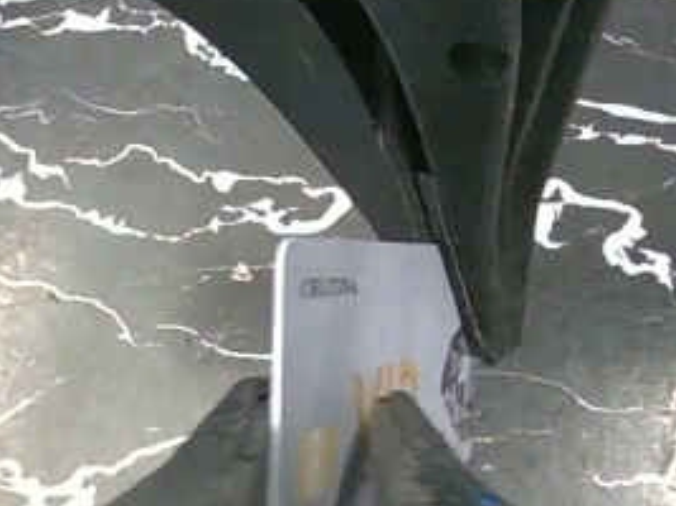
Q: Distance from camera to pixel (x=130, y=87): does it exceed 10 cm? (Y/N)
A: Y.
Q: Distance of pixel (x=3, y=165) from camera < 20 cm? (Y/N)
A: N.
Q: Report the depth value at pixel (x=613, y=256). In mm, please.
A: Around 331 mm.
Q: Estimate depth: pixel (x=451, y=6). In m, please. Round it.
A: Around 0.13 m.
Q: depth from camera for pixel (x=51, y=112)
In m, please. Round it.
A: Around 0.36 m.
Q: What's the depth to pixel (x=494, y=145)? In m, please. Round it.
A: Around 0.16 m.
